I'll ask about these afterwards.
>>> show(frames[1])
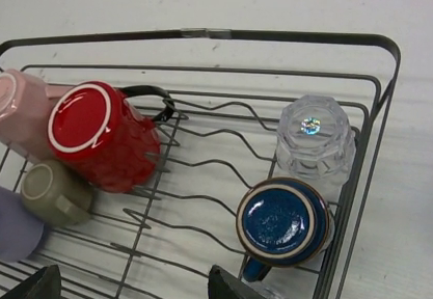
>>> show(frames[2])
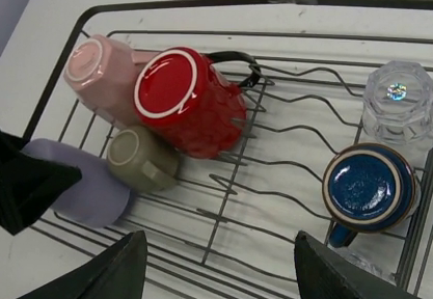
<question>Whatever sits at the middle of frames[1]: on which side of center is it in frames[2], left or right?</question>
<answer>Right</answer>
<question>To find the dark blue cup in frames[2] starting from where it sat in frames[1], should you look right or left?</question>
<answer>Right</answer>
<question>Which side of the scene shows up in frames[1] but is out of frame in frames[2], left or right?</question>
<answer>Right</answer>
